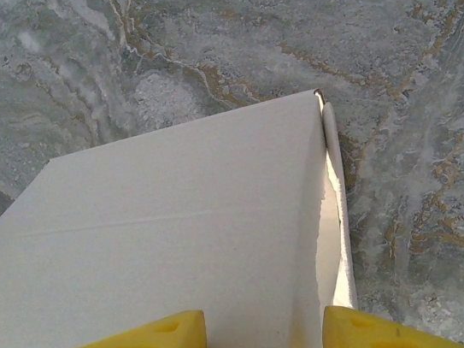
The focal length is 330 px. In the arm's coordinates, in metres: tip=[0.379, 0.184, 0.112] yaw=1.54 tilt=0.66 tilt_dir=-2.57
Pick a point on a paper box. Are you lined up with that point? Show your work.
Paper box: pixel (214, 215)
Going straight down, the gripper lands at: (264, 324)
Gap right in the image ≈ -0.029 m
Gap up in the image ≈ 0.032 m
Image right, in the arm's axes = (cos(yaw), sin(yaw)) = (cos(1.54), sin(1.54)) = (0.031, 1.000)
Image up, in the arm's axes = (-sin(yaw), cos(yaw)) = (-1.000, 0.031)
Move = gap right × image right + gap up × image up = -0.029 × (0.031, 1.000) + 0.032 × (-1.000, 0.031) = (-0.033, -0.028) m
New position = tip + move = (0.379, 0.184) + (-0.033, -0.028) = (0.346, 0.156) m
Length of the move = √((-0.033)² + (-0.028)²) = 0.043 m
Lined up (within 0.02 m)? 0.043 ≥ 0.02, so no
